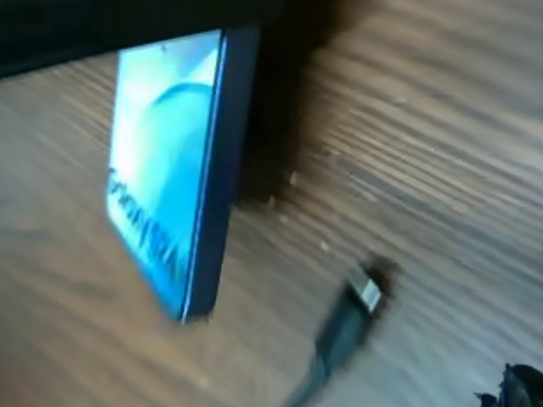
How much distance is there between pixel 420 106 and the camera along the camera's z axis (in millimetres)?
128

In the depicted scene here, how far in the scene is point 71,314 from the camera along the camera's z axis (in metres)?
0.236

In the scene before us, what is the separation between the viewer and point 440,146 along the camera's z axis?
0.419 ft

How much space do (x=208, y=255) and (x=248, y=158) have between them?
0.124 ft

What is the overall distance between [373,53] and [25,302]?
20.4 centimetres

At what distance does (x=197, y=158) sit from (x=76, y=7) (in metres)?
0.049

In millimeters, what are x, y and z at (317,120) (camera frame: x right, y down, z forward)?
(11, -21, 145)

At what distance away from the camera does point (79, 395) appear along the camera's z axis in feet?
0.802

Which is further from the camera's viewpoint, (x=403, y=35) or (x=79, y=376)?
(x=79, y=376)

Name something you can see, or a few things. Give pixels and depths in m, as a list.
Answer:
- connector [352, 300]: 0.148 m

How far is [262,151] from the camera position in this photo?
0.517 ft

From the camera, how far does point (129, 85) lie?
0.143m

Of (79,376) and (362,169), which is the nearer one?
(362,169)

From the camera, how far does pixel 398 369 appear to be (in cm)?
14.5

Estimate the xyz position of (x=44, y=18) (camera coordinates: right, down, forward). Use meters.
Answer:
(-0.032, -0.026, 0.078)

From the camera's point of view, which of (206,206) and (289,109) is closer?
(206,206)

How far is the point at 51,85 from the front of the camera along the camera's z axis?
213 millimetres
